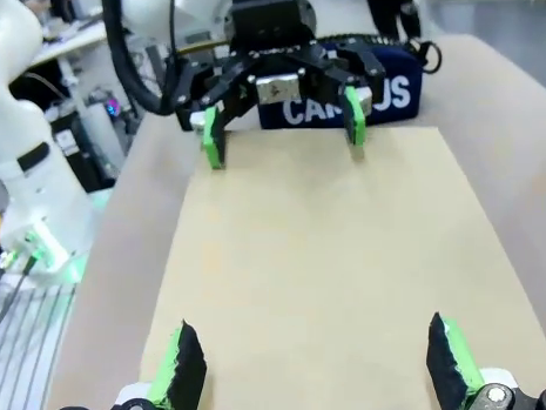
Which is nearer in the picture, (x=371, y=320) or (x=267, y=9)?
(x=371, y=320)

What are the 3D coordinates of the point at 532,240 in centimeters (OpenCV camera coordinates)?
(21.7, 3.0, 31.2)

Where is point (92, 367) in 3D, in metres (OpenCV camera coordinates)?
(-0.151, 0.132, 0.314)

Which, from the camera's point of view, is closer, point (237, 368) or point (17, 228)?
point (237, 368)

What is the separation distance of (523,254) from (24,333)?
641mm

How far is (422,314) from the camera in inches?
6.36

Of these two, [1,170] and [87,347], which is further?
[1,170]

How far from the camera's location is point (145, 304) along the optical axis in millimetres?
356

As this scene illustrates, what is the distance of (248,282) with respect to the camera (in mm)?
185

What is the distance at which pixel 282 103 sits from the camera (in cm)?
47.9

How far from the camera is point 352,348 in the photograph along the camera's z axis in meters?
0.152

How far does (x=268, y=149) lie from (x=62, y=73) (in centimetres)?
203.6

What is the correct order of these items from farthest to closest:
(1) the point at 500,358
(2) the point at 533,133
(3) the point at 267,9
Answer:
(2) the point at 533,133 > (3) the point at 267,9 > (1) the point at 500,358

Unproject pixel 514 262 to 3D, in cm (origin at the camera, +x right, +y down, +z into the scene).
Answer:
(19.2, 4.6, 30.0)

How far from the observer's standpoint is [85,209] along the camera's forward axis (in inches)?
25.50

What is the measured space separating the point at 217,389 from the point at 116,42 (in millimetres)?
365

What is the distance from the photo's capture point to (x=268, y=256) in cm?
19.7

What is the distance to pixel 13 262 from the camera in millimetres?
601

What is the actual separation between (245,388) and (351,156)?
0.611ft

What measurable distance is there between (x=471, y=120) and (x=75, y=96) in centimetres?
201.8

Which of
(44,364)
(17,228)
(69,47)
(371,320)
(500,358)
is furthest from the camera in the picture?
(69,47)

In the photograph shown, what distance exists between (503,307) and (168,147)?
497mm

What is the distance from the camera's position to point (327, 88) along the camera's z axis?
0.969ft
